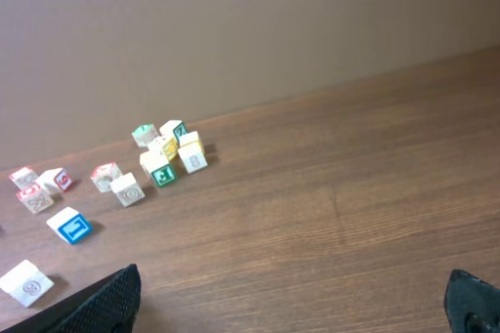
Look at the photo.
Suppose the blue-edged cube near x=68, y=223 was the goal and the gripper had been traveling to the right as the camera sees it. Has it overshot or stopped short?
overshot
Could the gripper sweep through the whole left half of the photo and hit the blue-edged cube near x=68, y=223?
yes
